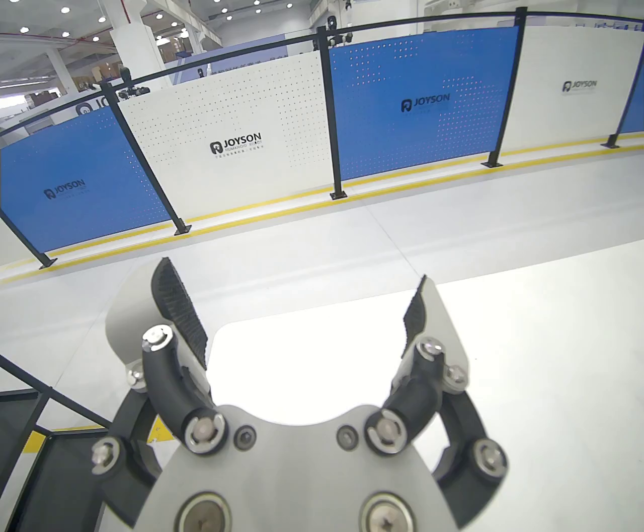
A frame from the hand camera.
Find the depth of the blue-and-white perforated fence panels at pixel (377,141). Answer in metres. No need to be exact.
About 1.90 m.
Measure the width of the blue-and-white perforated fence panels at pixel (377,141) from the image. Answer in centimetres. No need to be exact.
About 92 cm.
